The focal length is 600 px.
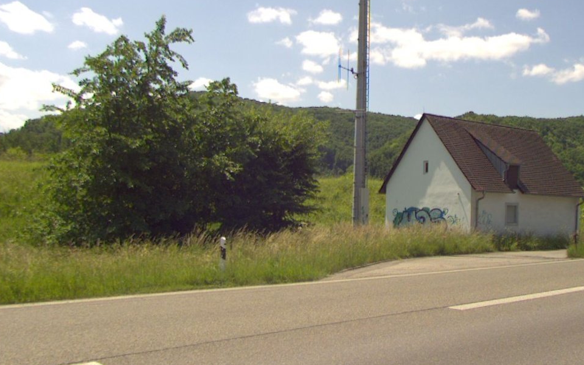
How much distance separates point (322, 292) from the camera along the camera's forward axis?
37.6 feet

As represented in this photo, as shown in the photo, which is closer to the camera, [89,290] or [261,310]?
[261,310]

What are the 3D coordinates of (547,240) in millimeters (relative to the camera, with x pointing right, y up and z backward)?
(13708, -2990, -31740)

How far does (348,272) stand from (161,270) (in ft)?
17.6

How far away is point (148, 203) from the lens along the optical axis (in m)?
21.4

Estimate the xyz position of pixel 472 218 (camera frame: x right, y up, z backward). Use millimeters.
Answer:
(9395, -1811, -30971)

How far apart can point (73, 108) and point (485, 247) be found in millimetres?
19090

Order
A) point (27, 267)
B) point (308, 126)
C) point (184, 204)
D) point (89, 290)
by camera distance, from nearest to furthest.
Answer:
point (89, 290), point (27, 267), point (184, 204), point (308, 126)

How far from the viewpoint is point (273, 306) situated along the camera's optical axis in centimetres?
975

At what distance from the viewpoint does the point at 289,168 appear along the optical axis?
28529mm

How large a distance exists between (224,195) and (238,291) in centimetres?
1150

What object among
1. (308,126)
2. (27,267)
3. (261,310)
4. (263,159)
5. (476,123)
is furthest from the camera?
(476,123)

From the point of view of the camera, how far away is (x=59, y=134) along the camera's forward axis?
75.1 feet

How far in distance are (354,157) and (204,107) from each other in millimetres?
10114

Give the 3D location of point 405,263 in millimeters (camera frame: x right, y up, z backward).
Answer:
(3733, -2555, -19621)

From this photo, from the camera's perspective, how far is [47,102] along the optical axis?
22.7 m

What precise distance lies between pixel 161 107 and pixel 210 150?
16.2 ft

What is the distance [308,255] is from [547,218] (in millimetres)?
22648

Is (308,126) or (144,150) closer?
(144,150)

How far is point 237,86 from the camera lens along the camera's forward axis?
85.4 feet

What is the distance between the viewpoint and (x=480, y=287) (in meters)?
12.2

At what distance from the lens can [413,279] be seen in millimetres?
13961
